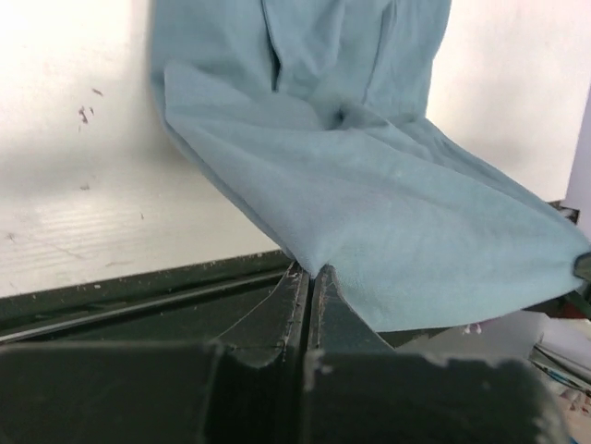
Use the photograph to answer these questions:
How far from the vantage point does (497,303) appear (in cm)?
24.5

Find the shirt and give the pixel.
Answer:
(373, 213)

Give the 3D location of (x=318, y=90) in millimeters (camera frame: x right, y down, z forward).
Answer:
(19, -105, 320)

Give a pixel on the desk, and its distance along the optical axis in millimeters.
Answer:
(32,75), 231 millimeters

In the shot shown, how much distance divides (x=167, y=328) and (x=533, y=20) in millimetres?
546

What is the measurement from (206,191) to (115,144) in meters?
0.068

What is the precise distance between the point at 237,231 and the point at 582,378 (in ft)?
2.515

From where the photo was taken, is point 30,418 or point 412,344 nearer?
point 30,418

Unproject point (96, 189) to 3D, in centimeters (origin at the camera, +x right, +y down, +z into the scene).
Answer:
(-12.5, -2.1, 26.2)

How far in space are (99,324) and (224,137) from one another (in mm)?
156

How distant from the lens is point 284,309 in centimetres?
9.7

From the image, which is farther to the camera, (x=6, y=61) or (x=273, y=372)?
(x=6, y=61)

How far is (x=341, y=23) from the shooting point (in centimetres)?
31.7

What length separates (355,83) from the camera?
340 millimetres

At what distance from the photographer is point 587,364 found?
0.706 m

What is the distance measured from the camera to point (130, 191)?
10.79 inches

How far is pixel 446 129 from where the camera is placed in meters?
0.439

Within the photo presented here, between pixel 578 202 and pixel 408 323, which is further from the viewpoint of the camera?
pixel 578 202

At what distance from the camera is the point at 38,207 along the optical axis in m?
0.248
